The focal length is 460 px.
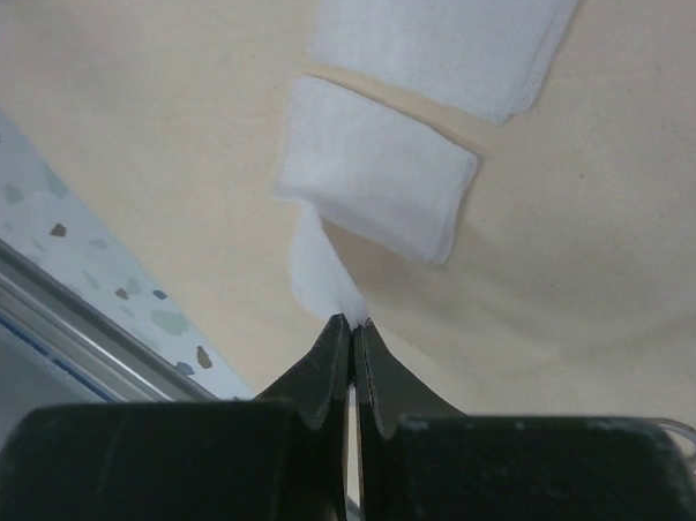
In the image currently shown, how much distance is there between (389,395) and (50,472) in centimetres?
5.8

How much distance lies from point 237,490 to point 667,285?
153 mm

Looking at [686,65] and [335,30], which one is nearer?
[686,65]

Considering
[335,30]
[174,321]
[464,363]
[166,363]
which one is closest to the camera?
[335,30]

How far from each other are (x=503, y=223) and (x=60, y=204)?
0.780 feet

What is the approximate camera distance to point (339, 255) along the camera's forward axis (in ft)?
0.610

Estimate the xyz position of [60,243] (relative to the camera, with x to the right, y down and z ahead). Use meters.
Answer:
(-0.175, -0.010, 0.277)

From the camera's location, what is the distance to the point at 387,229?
0.170 m

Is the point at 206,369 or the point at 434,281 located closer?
the point at 434,281

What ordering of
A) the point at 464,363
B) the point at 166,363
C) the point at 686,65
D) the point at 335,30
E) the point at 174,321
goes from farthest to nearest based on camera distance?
the point at 166,363, the point at 174,321, the point at 464,363, the point at 335,30, the point at 686,65

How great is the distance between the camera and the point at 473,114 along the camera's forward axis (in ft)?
0.446

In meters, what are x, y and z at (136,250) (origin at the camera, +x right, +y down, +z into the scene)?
(-0.112, -0.005, 0.242)

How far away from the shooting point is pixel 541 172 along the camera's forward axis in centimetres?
13.7

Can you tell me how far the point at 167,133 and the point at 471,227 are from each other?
129 millimetres

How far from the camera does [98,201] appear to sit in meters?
0.233

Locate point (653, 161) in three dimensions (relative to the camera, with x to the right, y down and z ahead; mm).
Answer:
(84, -27, 123)

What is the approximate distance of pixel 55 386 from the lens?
391 millimetres

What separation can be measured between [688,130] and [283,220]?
13.8cm

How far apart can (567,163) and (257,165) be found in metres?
0.111

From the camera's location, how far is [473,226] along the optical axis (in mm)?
155

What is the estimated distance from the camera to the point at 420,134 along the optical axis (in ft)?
0.477

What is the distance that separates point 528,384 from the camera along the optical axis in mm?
181
